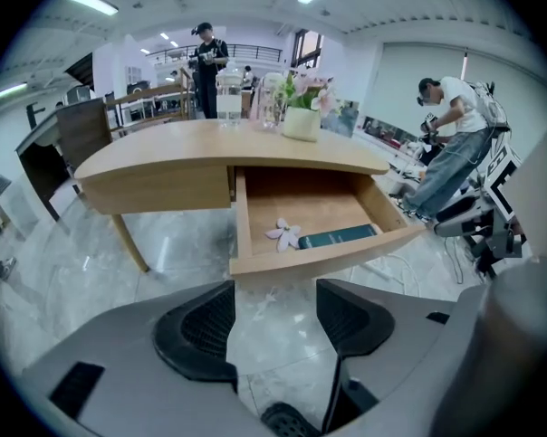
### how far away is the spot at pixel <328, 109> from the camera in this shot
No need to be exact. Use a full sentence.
Measured from the camera, the spot at pixel <328, 109> is 244 mm away.

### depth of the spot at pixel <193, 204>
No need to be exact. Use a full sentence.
Measured from the camera, the spot at pixel <193, 204> is 257 mm away.

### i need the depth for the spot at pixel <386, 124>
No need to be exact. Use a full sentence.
Looking through the camera, the spot at pixel <386, 124> is about 1812 mm away.

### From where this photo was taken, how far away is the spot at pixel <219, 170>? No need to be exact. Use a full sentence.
Relative to the camera, the spot at pixel <219, 170> sits at a depth of 207 mm.

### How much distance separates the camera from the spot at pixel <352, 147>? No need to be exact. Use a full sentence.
From the viewpoint of this photo, the spot at pixel <352, 147> is 371 mm away.

